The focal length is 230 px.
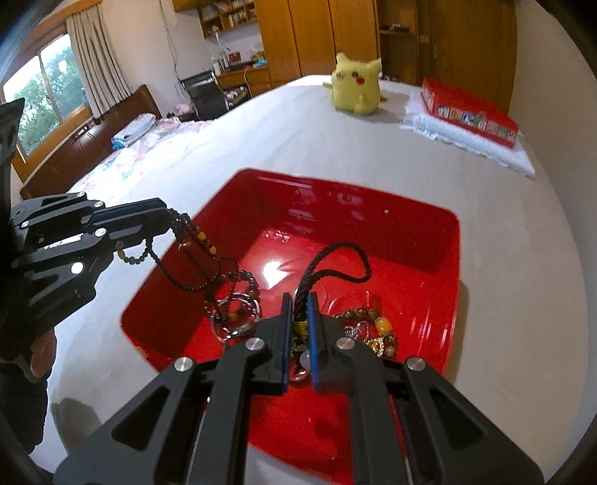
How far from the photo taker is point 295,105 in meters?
0.576

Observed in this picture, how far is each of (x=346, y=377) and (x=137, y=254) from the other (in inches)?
13.96

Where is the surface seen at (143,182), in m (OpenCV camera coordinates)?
(-0.377, -0.150, 0.444)

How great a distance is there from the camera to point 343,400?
0.516 ft

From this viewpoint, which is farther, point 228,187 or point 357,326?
point 228,187

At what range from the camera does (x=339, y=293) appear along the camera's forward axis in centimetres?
22.0

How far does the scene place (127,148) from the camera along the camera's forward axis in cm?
151.1

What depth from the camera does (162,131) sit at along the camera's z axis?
66.27 inches

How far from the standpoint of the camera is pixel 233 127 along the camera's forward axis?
530 mm

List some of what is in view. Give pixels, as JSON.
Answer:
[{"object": "black braided cord", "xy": [335, 261]}]

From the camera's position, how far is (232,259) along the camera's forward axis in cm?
25.6

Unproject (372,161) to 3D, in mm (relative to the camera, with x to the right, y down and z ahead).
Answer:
(122, -139, 350)

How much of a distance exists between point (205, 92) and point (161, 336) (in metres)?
2.441

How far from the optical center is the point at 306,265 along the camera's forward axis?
247mm

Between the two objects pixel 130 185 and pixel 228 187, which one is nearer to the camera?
pixel 228 187

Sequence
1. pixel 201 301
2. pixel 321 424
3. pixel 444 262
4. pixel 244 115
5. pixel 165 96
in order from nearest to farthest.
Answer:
pixel 321 424 < pixel 444 262 < pixel 201 301 < pixel 244 115 < pixel 165 96

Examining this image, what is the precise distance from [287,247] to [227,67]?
10.784 ft

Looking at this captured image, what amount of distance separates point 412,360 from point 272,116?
60.9 cm
